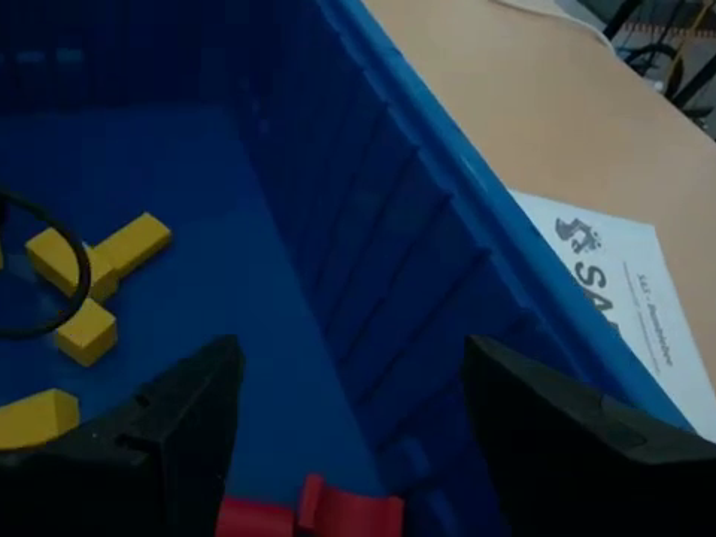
* **tool tip to the yellow cube at (142, 237):** 31 centimetres
* **TCP delta to the blue bin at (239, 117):** 7 centimetres to the left, 3 centimetres up and 41 centimetres forward
